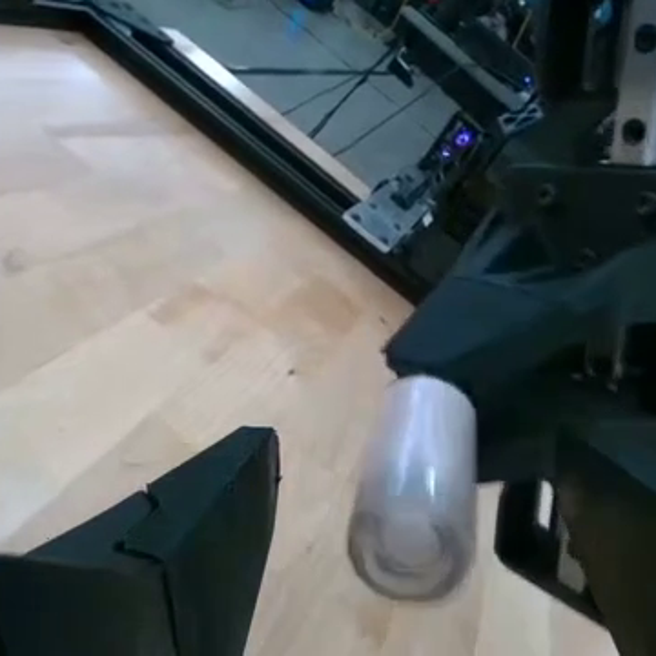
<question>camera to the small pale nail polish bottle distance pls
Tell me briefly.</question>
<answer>Looks like 8.9 cm.</answer>
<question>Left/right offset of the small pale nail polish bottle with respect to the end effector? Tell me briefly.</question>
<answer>Should be 0.2 cm left.</answer>
